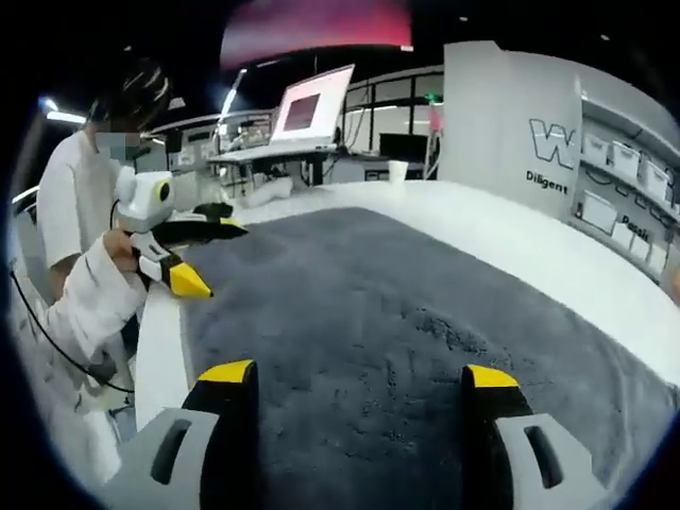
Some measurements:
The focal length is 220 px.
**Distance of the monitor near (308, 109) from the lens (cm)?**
54.0

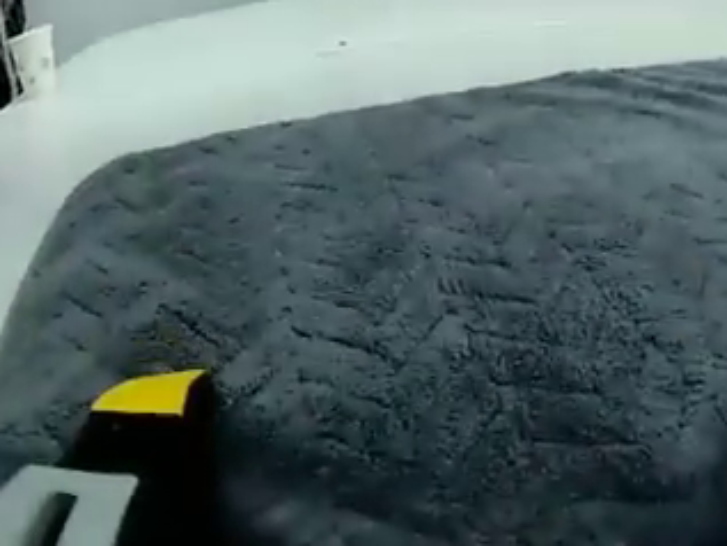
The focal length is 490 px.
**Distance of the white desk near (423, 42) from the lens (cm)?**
42.4

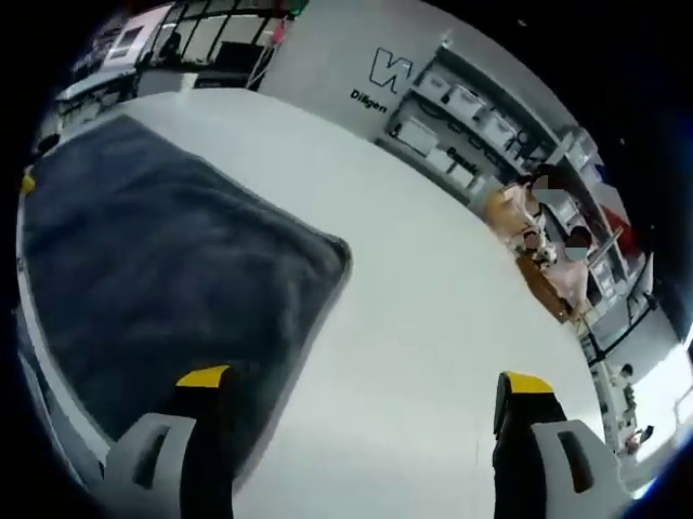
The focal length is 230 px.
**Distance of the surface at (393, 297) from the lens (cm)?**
28.3

